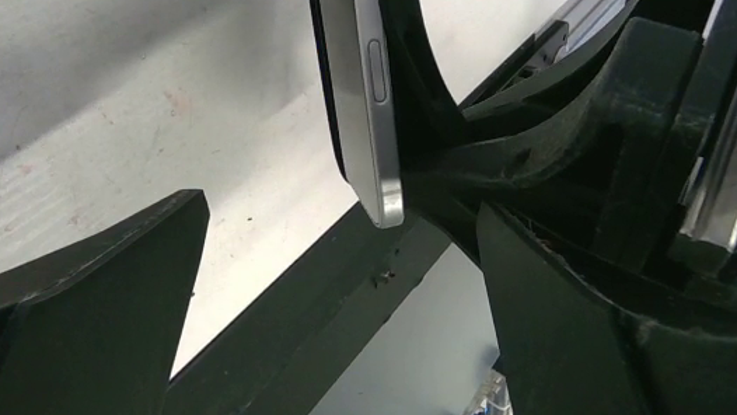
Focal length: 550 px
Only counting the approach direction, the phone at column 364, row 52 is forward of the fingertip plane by 0.044m.
